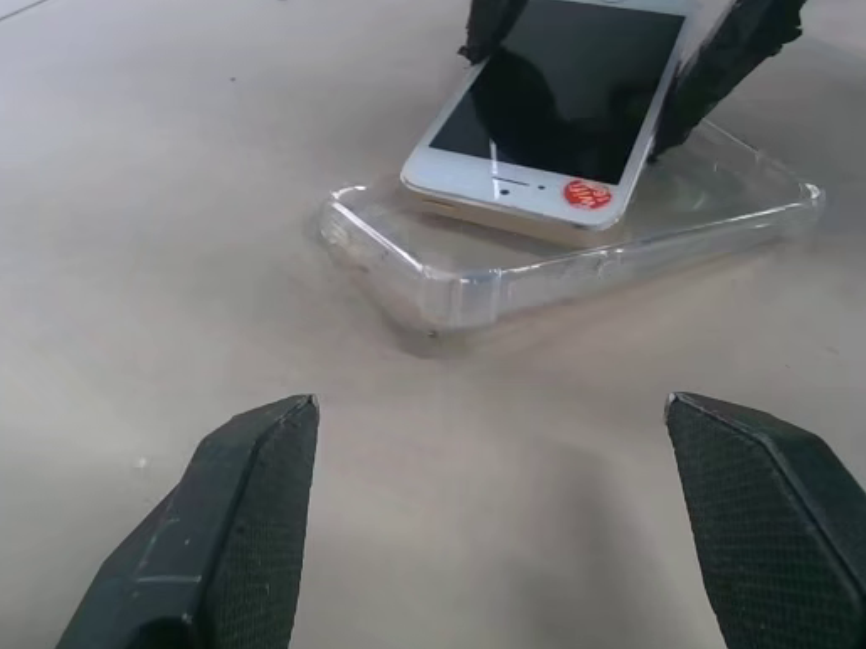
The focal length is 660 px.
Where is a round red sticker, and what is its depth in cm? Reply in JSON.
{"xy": [582, 194], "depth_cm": 15.3}
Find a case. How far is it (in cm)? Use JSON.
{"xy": [444, 276], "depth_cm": 14.6}
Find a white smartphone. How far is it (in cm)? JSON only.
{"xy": [500, 158], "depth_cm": 16.1}
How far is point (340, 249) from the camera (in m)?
0.162
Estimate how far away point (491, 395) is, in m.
0.133
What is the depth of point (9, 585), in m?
0.104
